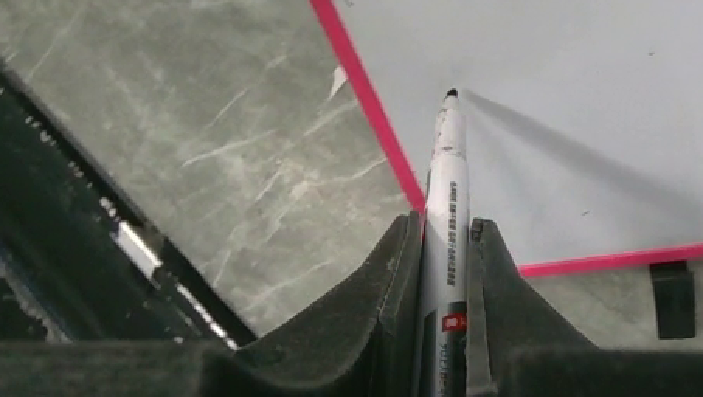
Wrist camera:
the point at (290, 348) observed depth: 0.081 meters
range to the point at (489, 2): 0.176 meters
depth of the point at (0, 261): 0.377 meters
depth reading for the point at (421, 380): 0.110 meters
the point at (169, 141) depth from viewpoint: 0.336 meters
the point at (269, 244)-the point at (44, 388) closer to camera: The point at (44, 388)
measured distance the point at (290, 348) to the point at (169, 141): 0.270 meters
the point at (44, 388) → the point at (489, 2) length: 0.160 meters
